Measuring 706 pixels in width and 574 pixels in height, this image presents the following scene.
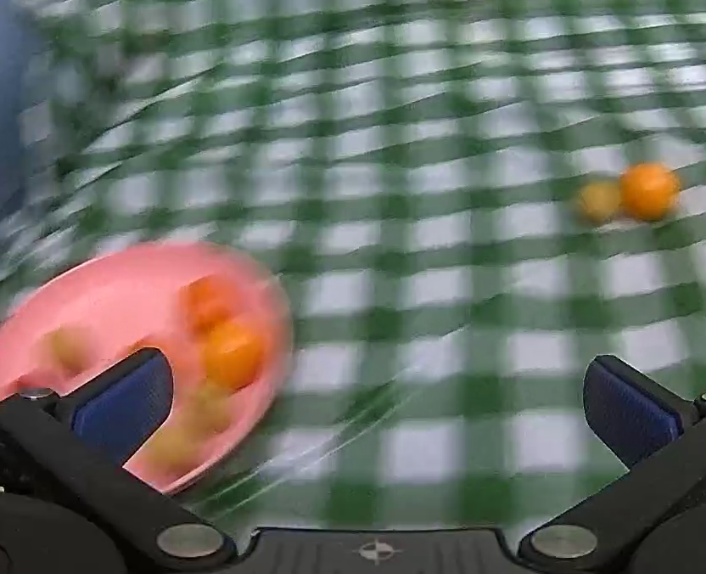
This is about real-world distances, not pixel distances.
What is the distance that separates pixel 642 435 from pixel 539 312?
253 mm

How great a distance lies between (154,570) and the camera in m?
0.059

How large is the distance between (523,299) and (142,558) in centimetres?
32.2

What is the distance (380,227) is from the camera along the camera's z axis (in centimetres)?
43.2

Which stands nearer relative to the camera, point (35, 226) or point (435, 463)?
point (435, 463)

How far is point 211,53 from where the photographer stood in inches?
24.99

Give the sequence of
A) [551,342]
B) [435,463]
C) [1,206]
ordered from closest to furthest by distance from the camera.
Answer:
[435,463]
[551,342]
[1,206]

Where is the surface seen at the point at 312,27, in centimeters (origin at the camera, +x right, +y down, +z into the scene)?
(-4.4, -26.8, 62.1)

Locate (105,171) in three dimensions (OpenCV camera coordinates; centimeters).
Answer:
(-22.3, -9.9, 53.5)

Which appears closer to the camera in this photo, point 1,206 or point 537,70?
point 1,206

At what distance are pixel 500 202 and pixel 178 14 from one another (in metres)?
0.431

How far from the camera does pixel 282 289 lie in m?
0.406

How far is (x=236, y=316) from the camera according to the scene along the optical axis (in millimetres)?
357

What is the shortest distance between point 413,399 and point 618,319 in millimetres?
122

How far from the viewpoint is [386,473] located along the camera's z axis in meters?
0.296

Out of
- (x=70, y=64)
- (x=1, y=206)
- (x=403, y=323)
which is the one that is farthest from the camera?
(x=70, y=64)

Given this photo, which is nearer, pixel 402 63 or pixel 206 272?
pixel 206 272

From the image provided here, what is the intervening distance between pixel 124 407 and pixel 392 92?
0.476 meters

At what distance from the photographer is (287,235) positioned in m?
0.443

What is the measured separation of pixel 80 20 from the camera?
537 millimetres

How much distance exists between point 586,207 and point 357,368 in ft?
0.596

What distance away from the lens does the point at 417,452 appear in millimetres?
300

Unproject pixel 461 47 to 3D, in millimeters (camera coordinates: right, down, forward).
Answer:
(104, -228, 573)
